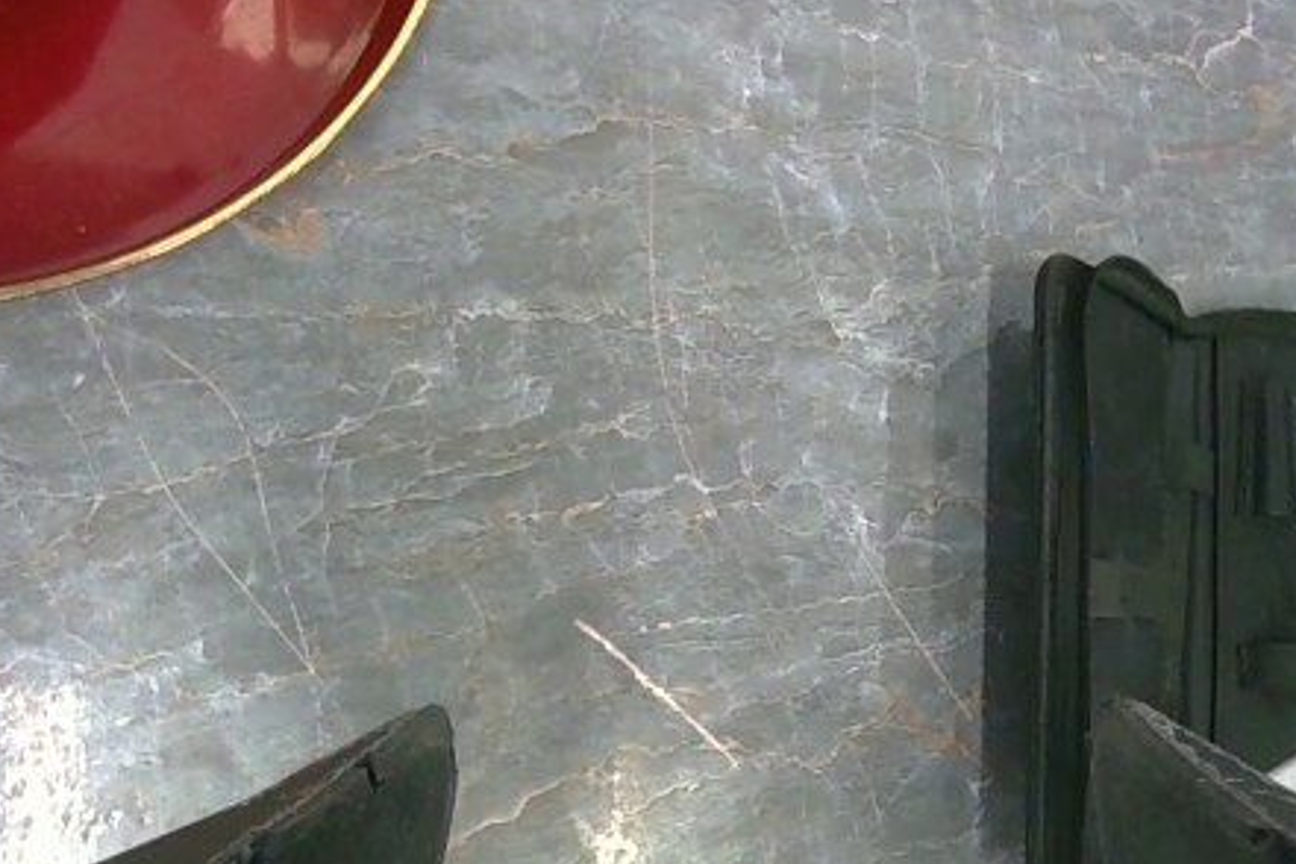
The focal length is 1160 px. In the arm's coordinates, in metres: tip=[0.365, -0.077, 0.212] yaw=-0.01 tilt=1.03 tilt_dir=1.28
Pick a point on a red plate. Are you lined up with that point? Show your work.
Red plate: pixel (189, 30)
Spot straight below the gripper: (485, 710)
Gap right in the picture ≈ -0.083 m
Gap up in the picture ≈ 0.177 m
Picture right, in the arm's axes = (cos(yaw), sin(yaw)) = (cos(-0.01), sin(-0.01)) = (1.000, -0.010)
Picture up, in the arm's axes = (-sin(yaw), cos(yaw)) = (0.010, 1.000)
Move = gap right · picture right + gap up · picture up = -0.083 · (1.000, -0.010) + 0.177 · (0.010, 1.000) = (-0.081, 0.178) m
Goal = tip + move = (0.365, -0.077) + (-0.081, 0.178) = (0.284, 0.101) m
Distance to move = √((-0.081)² + 0.178²) = 0.196 m
Lined up (within 0.02 m)? 0.196 ≥ 0.02, so no
